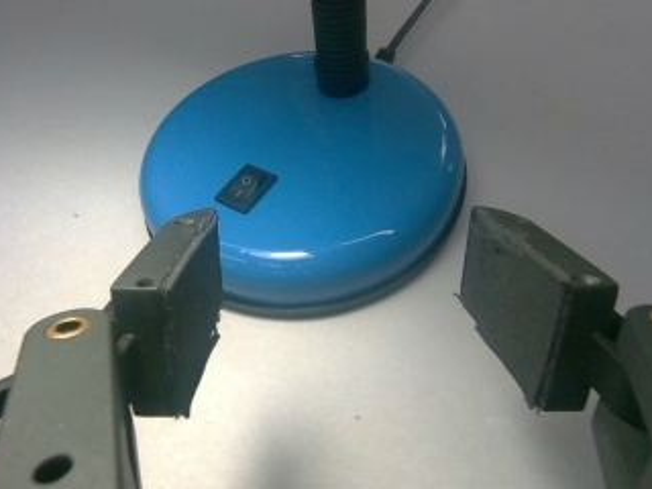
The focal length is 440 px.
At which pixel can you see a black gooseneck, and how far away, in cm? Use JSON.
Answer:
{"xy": [337, 41], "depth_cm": 17.9}

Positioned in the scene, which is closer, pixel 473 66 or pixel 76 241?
pixel 76 241

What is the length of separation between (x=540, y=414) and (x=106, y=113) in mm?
251

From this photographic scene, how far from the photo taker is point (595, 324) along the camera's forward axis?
0.242 feet

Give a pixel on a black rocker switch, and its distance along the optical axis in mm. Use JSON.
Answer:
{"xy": [247, 186], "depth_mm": 169}

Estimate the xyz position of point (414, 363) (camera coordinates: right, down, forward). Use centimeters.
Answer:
(3.0, 4.0, 15.1)

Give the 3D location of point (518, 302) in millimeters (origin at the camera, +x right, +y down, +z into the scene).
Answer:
(36, 11, 84)

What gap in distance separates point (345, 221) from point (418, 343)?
1.95 inches

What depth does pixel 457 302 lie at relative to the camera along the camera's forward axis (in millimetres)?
163

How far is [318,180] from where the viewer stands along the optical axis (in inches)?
6.66

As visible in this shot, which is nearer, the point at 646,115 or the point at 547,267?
the point at 547,267

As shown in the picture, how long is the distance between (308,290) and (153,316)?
87 mm

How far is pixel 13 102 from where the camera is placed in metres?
0.257

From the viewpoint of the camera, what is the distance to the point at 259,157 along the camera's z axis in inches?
7.00

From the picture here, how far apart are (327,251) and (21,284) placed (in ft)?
0.430

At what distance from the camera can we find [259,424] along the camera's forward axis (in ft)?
0.467

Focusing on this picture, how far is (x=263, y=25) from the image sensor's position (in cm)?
28.7

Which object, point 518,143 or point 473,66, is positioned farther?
point 473,66

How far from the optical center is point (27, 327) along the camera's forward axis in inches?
6.62
